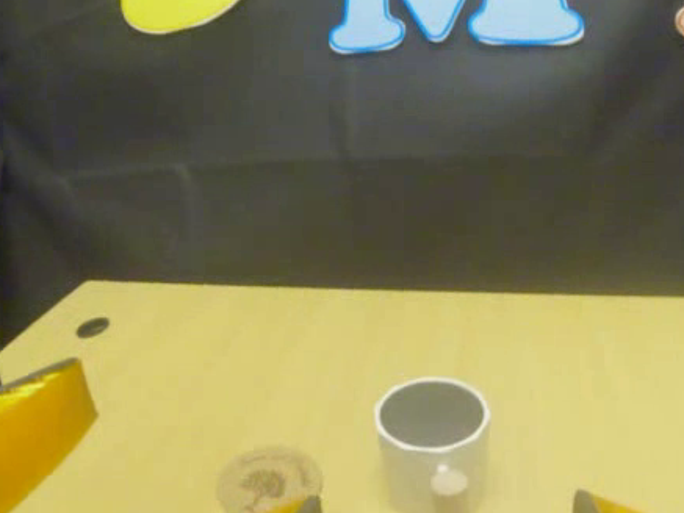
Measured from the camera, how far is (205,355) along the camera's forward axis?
582mm

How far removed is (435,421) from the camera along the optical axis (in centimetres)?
35.2

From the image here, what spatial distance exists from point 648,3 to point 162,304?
0.845 m

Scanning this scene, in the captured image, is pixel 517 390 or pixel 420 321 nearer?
pixel 517 390

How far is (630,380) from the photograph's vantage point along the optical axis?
0.428 m

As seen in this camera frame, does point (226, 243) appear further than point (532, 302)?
Yes

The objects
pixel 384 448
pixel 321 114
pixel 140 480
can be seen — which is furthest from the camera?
pixel 321 114

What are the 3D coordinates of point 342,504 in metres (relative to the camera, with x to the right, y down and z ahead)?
(-0.009, 0.216, 0.349)

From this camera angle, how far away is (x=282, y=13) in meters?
0.696

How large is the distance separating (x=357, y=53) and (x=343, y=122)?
11.9 centimetres

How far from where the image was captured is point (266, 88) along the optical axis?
0.746 m

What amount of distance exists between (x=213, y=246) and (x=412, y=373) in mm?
506

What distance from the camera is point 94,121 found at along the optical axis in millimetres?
858

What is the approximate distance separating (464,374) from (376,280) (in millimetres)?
336

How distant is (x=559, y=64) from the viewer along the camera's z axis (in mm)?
591

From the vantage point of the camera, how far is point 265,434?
0.440 meters

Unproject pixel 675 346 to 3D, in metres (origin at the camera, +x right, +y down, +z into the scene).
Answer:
(0.370, 0.110, 0.466)

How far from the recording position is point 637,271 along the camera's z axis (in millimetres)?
656

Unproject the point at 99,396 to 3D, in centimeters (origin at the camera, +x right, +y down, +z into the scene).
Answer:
(-29.2, 17.1, 51.8)

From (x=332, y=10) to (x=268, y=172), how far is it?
30.5 centimetres

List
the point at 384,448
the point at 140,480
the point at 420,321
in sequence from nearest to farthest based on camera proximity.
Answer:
the point at 384,448, the point at 140,480, the point at 420,321

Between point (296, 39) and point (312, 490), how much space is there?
2.218 ft

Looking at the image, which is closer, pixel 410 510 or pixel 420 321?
pixel 410 510
